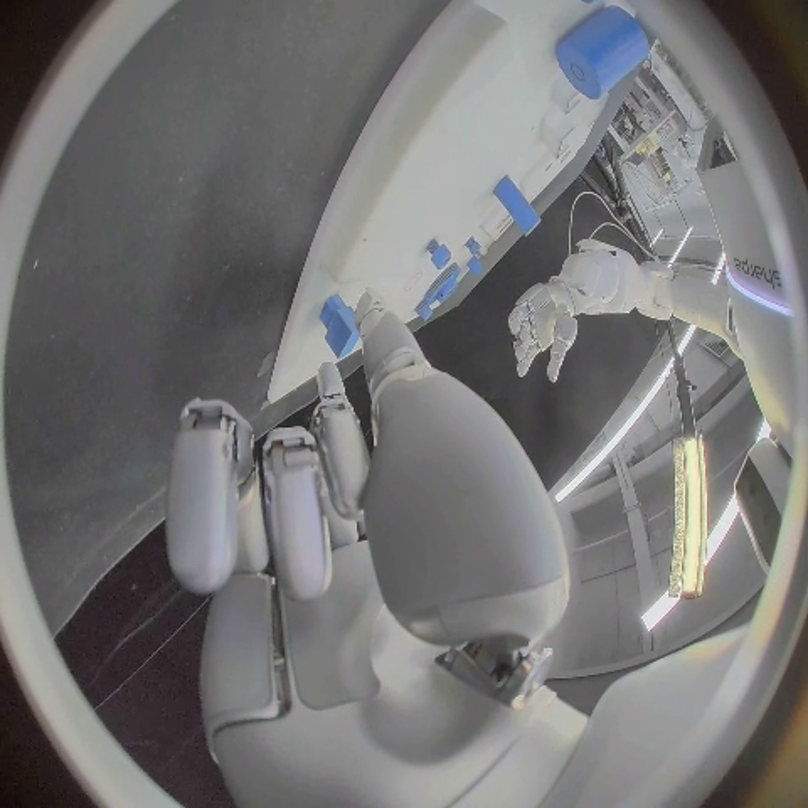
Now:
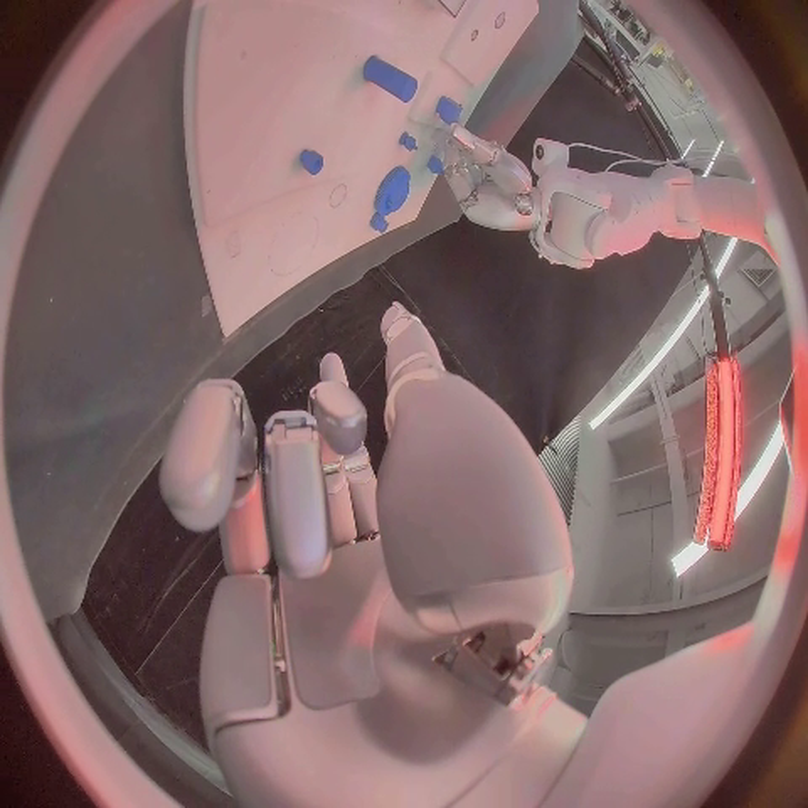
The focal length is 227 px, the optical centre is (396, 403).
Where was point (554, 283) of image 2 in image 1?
[533, 371]
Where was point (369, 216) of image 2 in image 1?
[417, 302]
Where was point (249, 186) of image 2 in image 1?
[392, 254]
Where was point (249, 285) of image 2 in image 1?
[316, 352]
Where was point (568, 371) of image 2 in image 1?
[540, 451]
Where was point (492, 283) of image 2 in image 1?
[477, 367]
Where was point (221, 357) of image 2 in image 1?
[253, 422]
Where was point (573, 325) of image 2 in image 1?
[547, 410]
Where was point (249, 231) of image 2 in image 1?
[347, 296]
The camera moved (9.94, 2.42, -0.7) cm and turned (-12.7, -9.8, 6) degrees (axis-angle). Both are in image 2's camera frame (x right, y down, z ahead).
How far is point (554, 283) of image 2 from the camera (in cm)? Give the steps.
Same point in image 1: (533, 371)
Lens distortion: too large to triangulate
Estimated depth: about 81.8 cm
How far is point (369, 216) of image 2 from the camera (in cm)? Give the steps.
Same point in image 1: (417, 302)
Lens distortion: too large to triangulate
Estimated depth: about 27.0 cm
